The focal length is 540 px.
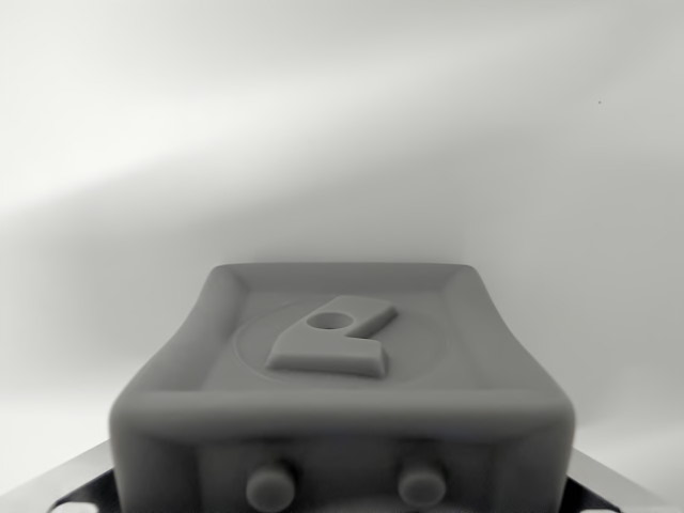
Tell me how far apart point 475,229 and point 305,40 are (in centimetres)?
5.0

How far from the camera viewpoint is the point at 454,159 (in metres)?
0.109

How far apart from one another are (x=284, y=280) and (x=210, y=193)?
24mm

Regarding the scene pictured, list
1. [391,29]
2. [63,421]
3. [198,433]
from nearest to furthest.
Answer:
[198,433], [391,29], [63,421]

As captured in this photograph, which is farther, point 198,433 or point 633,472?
point 633,472

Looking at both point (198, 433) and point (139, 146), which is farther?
point (139, 146)

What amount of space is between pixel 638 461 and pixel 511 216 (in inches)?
2.70

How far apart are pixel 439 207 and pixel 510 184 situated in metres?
0.015

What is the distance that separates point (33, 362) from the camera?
0.403ft

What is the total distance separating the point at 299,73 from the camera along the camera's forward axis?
10.4 cm

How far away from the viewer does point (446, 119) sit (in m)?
0.106

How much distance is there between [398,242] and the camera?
114mm

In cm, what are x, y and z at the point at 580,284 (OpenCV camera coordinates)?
(4.9, 0.6, 11.6)

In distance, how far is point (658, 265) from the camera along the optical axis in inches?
4.51

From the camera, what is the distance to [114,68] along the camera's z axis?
104 mm

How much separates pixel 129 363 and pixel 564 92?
0.355ft

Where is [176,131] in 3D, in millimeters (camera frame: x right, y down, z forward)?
(-34, -25, 108)

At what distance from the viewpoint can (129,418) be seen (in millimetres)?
66

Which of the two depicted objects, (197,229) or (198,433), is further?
(197,229)

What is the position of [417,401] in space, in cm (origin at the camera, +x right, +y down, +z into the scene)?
(0.8, 1.8, 6.8)

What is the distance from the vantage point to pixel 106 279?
11.7cm

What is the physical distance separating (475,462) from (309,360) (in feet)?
0.086

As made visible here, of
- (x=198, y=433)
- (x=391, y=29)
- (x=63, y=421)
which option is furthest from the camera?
(x=63, y=421)
